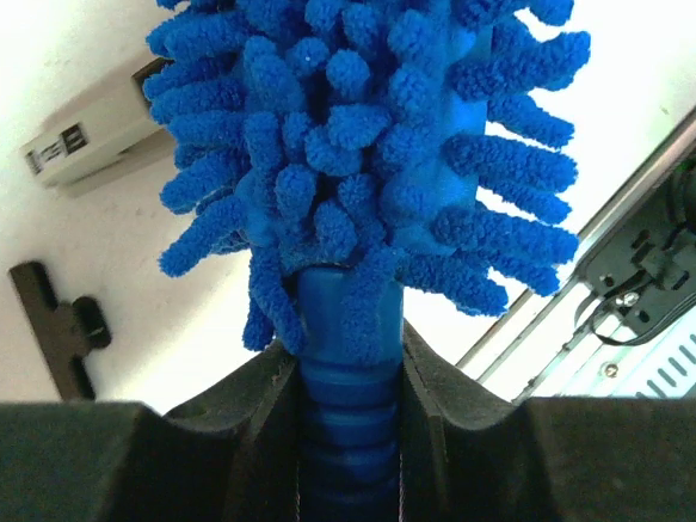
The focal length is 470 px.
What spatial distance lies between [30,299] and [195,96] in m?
0.260

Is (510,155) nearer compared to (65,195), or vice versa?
(510,155)

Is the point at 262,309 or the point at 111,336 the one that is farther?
the point at 111,336

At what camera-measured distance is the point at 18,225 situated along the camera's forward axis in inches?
11.84

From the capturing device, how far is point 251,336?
0.360 ft

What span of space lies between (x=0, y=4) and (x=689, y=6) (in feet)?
1.478

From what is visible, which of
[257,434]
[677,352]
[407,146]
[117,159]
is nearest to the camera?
[257,434]

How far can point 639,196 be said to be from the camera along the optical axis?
31.6cm

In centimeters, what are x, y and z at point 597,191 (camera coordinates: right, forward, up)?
(17.0, 31.6, 4.7)

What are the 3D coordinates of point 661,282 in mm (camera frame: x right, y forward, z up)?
(209, 306, -14)

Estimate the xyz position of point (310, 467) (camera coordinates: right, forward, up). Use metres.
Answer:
(-0.008, 0.105, -0.047)

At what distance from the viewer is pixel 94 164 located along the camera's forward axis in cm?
27.7

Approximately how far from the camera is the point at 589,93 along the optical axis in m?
0.314

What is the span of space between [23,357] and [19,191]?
107mm

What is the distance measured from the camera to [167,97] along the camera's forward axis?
0.342 ft

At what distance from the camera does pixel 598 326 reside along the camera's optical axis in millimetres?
318

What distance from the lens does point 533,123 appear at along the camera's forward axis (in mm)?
99

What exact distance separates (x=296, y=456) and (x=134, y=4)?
31.2cm

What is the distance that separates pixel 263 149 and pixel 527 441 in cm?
7.3

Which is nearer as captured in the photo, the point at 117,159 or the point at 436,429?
the point at 436,429

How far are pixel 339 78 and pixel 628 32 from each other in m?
0.322

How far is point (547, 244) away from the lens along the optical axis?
3.49 inches

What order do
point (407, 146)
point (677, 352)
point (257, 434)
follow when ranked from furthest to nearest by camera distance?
point (677, 352) → point (407, 146) → point (257, 434)
